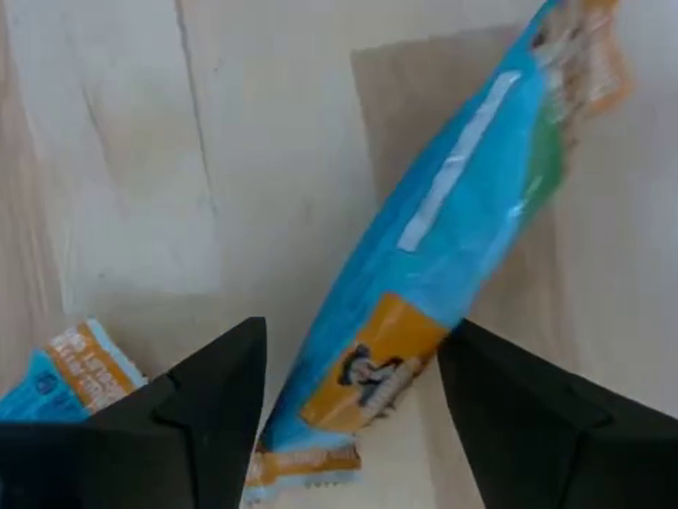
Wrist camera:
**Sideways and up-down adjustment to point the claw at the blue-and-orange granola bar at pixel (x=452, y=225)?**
18 millimetres right, then 30 millimetres up.

